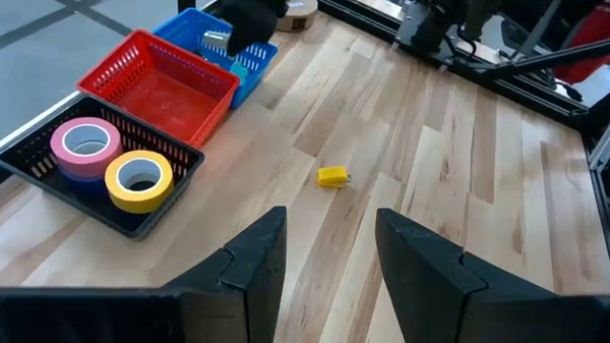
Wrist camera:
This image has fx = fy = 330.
### What distance separates the surface at (x=75, y=49) from the camera?
165.1 cm.

### What distance separates the surface at (x=568, y=31) from the camera?
149.1 cm.

### What distance separates the surface at (x=543, y=37) from the camera?
158.6 cm.

### What distance separates the surface at (x=386, y=301) from the camera?
36.3 cm.

### What distance separates the surface at (x=416, y=49) from the camera?
66.9 cm.

### What distance separates the surface at (x=479, y=80) from the camera?
67.6 cm.

### Measure how far the surface at (x=543, y=37) and the surface at (x=568, y=31) are from each other.
10.6 cm.

